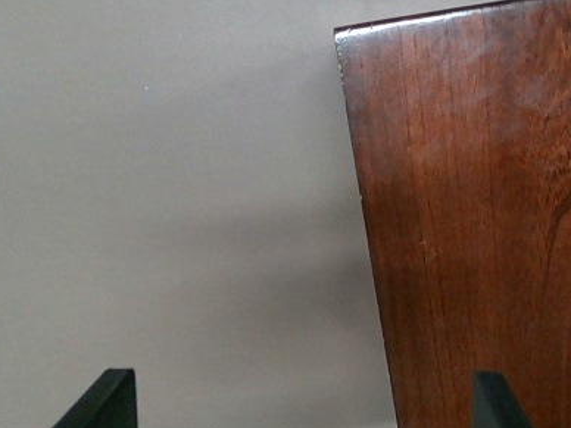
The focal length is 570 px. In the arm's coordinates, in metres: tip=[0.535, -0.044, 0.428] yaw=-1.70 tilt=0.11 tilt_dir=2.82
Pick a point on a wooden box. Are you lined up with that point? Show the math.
Wooden box: at (552, 221)
Spot straight below the gripper: (340, 149)
Offset right in the image ≈ 0.148 m
Offset up in the image ≈ -0.019 m
Image right, in the arm's axes = (cos(yaw), sin(yaw)) = (cos(-1.70), sin(-1.70)) = (-0.129, -0.992)
Image up, in the arm's axes = (-sin(yaw), cos(yaw)) = (0.992, -0.129)
Move = offset right * image right + offset up * image up = 0.148 * (-0.129, -0.992) + (-0.019) * (0.992, -0.129) = (-0.038, -0.144) m
Goal = tip + move = (0.535, -0.044) + (-0.038, -0.144) = (0.497, -0.188) m
Distance to move = sqrt((-0.038)^2 + (-0.144)^2) = 0.149 m
Lined up (within 0.02 m)? 0.149 >= 0.02, so no
